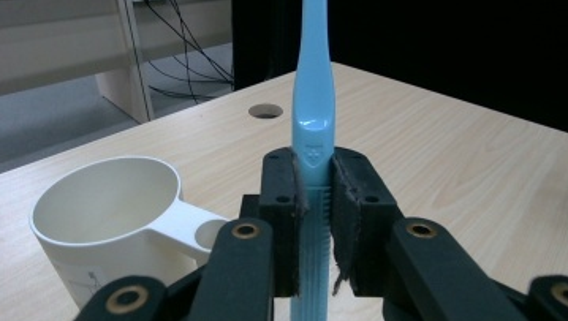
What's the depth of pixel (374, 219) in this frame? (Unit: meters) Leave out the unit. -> 0.074
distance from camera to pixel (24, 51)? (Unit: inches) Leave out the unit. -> 45.6
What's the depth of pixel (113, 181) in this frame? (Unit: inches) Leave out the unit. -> 8.4
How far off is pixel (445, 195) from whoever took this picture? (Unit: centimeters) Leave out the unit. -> 34.0
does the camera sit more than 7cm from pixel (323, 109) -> yes
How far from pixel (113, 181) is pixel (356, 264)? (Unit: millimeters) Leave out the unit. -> 185
